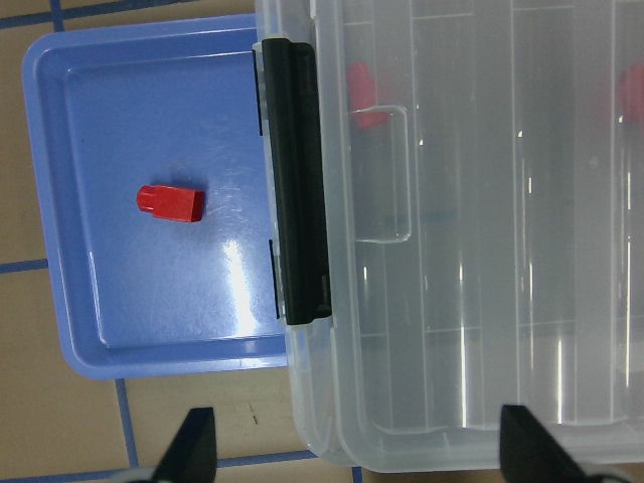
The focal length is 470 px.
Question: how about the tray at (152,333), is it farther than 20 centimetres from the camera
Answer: Yes

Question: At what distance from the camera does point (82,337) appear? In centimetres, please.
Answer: Approx. 46.1 centimetres

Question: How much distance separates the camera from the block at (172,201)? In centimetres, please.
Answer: Approx. 43.4 centimetres

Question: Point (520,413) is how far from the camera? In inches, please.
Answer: Approx. 5.4 inches

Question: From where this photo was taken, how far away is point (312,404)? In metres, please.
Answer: Approx. 0.309 metres

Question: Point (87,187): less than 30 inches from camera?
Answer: Yes

